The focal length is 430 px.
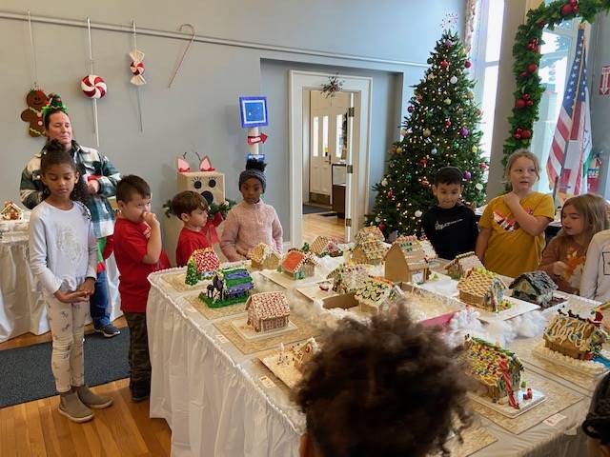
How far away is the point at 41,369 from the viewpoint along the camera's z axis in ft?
9.01

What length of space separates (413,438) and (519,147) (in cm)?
387

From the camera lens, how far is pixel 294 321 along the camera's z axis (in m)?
1.57

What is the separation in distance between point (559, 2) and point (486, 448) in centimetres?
379

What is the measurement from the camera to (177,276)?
2.07 m

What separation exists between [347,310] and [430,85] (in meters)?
3.94

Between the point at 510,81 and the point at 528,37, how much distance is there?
390mm

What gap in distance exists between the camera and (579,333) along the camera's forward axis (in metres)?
1.25

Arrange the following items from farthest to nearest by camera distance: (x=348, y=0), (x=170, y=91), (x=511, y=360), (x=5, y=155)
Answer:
(x=348, y=0) → (x=170, y=91) → (x=5, y=155) → (x=511, y=360)

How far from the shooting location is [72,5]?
3.81 metres

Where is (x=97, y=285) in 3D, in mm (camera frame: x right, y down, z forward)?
(-1507, 412, 3119)

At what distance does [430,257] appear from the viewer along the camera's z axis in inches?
79.7

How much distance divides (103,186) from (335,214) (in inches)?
238

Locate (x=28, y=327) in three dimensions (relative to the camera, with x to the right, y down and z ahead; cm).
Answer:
(-208, 74, 322)

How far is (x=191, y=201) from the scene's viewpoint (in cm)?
220

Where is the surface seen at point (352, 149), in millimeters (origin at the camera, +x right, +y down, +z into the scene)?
(662, -1104, 6023)

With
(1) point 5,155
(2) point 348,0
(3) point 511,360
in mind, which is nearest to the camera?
(3) point 511,360

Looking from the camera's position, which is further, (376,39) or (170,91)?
(376,39)

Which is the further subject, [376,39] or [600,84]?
[376,39]

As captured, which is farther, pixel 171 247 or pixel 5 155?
pixel 171 247

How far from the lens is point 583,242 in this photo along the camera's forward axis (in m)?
2.09

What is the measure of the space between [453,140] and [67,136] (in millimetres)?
3808

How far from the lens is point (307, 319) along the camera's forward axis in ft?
5.18
